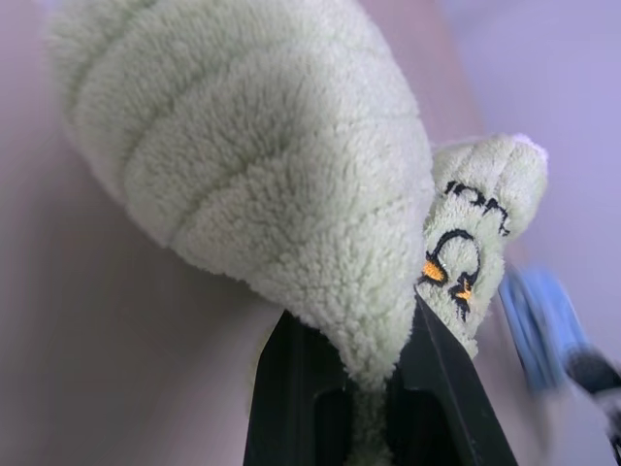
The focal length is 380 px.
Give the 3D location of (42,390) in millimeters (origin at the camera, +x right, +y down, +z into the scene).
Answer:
(-72, 42, 101)

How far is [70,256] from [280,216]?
3.57 inches

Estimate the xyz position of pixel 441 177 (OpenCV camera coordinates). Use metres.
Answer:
(0.047, -0.020, 0.136)

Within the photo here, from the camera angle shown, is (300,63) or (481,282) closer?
(300,63)

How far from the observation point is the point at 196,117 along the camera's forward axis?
0.061 m

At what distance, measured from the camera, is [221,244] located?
6.2 cm

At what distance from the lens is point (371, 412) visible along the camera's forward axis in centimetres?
6.3

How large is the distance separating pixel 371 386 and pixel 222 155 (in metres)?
0.044

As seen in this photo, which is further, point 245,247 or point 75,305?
point 75,305

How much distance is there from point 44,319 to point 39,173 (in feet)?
0.148

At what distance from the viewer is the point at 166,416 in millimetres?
123

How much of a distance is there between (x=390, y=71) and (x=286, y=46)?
0.069ft

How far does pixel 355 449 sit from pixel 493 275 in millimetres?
91

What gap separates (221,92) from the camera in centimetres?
6.0

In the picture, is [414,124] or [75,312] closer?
[414,124]

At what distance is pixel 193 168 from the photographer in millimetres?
62

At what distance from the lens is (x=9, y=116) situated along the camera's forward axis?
0.377 ft

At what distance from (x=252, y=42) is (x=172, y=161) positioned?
23mm

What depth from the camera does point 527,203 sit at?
0.457 ft

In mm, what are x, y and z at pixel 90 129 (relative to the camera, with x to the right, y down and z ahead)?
(-39, -19, 68)

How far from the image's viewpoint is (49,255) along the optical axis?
0.112 metres
